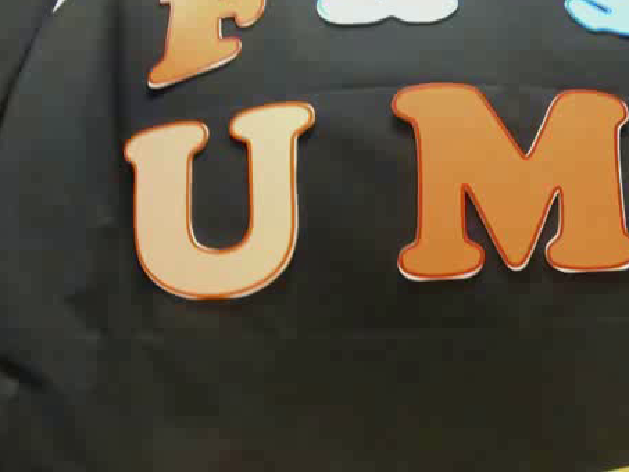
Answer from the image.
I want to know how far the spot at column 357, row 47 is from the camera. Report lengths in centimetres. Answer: 71.4 cm
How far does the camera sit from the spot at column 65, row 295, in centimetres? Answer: 70.6 cm
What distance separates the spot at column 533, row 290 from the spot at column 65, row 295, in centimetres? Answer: 78.8 cm
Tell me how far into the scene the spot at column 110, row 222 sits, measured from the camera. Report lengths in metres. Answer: 0.759 m
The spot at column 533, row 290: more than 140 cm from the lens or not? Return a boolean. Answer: false
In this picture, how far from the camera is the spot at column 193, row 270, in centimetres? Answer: 70.2 cm
